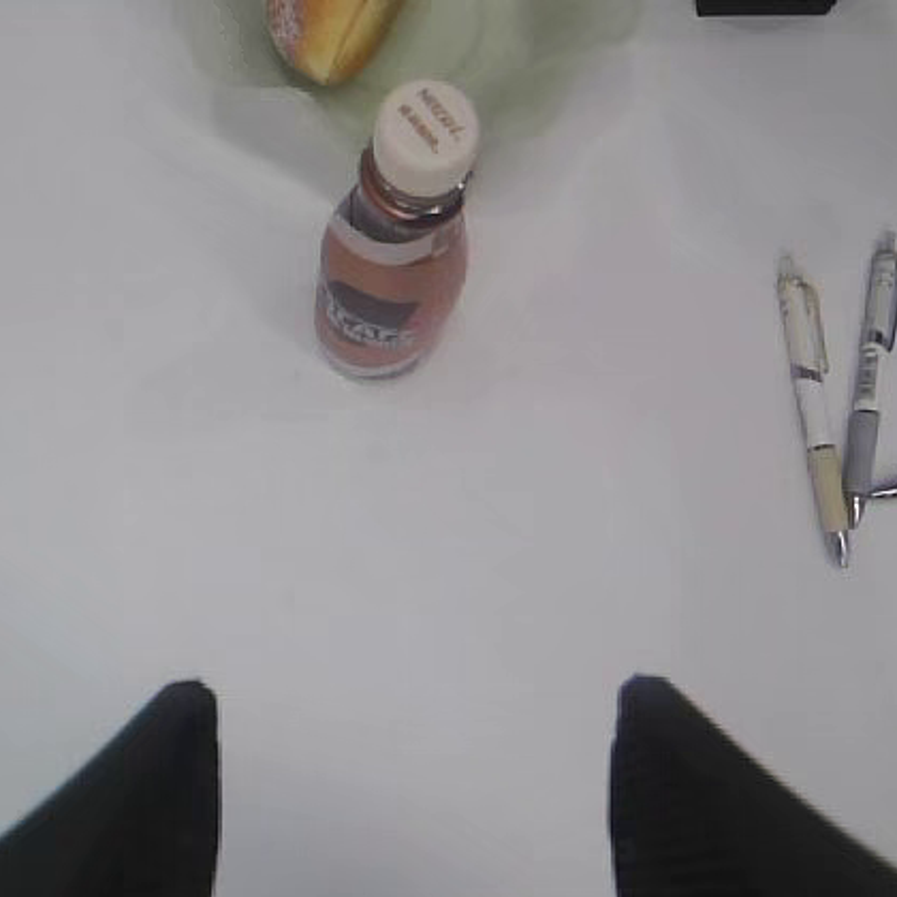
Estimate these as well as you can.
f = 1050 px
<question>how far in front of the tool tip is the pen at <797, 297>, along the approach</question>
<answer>About 15.7 inches</answer>
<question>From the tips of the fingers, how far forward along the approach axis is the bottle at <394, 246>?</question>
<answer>About 10.4 inches</answer>
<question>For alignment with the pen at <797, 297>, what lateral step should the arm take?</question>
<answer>Right: 7.3 inches</answer>
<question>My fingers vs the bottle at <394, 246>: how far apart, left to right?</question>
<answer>Left: 0.2 inches</answer>
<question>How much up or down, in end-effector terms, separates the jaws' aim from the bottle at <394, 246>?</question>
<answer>Up: 0.7 inches</answer>
